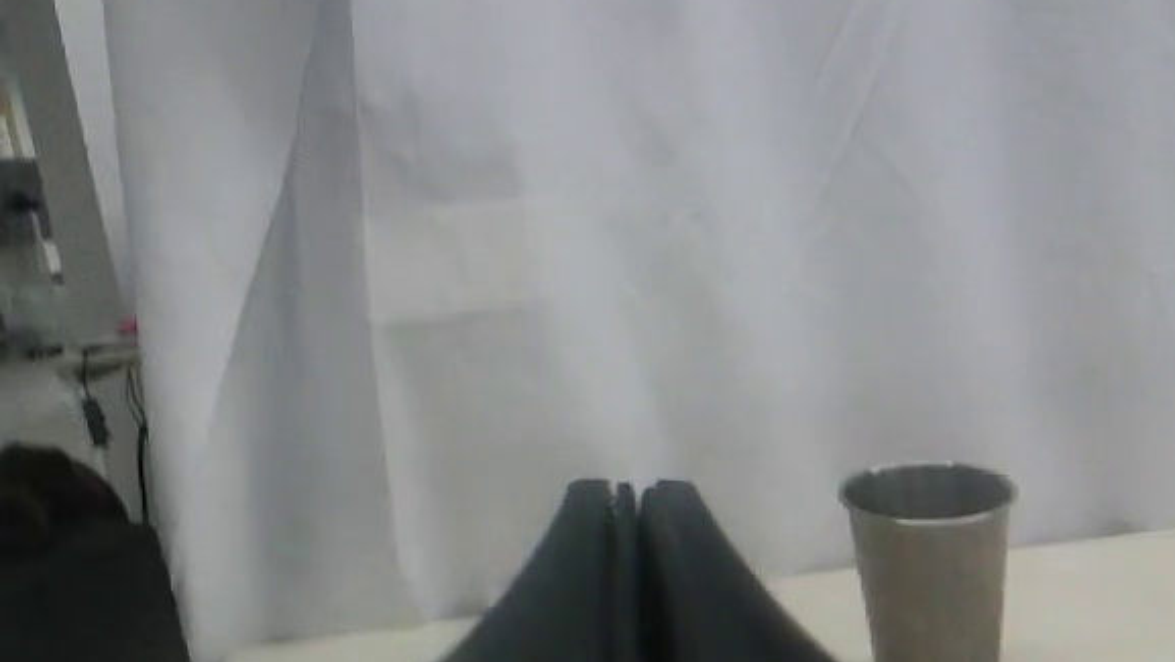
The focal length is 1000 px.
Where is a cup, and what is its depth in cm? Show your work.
Pixel: (929, 591)
Endpoints: (864, 598), (1002, 598)
Span in the image = 1002 - 864 = 138 px
True span ≈ 6.9 cm
Distance = focal length × true span / span in the image = 1000 × 6.9 / 138 = 50.0 cm
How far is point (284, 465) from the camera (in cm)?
68.5
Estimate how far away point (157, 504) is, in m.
0.682
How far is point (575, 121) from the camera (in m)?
0.653
